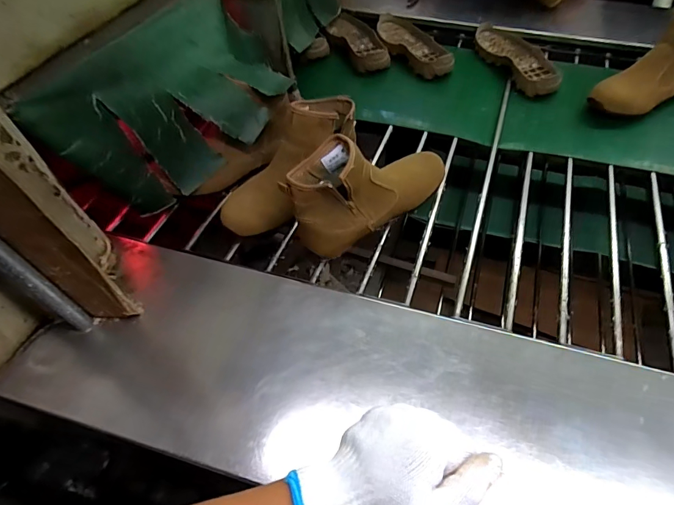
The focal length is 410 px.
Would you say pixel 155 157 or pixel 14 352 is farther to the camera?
pixel 155 157

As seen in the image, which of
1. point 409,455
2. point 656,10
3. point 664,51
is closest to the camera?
point 409,455

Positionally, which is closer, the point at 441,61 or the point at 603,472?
the point at 603,472

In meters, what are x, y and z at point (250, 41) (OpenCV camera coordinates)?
(-0.175, -0.440, 0.875)

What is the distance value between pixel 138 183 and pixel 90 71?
0.19m

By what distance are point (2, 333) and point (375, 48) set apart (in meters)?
0.84

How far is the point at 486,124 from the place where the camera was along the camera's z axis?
0.78 m

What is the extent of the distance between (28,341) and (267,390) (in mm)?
290

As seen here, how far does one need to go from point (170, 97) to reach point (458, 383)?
0.70m

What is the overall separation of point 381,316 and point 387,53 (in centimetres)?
67.1

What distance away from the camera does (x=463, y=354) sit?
469 millimetres

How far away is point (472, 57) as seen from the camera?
0.92m

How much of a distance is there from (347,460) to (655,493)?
315 millimetres

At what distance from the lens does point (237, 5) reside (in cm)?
82.7

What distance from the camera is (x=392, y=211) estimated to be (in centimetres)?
61.0

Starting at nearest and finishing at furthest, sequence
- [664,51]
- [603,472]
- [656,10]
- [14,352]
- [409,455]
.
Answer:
[409,455], [603,472], [14,352], [664,51], [656,10]

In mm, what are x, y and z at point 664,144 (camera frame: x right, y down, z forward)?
(625, -205, 712)

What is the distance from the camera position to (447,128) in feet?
2.55

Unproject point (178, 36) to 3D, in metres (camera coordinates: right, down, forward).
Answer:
(-0.275, -0.382, 0.756)

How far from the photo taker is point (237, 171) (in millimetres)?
933

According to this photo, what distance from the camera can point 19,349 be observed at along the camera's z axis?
1.690 ft

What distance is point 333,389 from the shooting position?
463 millimetres

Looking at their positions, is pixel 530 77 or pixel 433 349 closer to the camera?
pixel 433 349
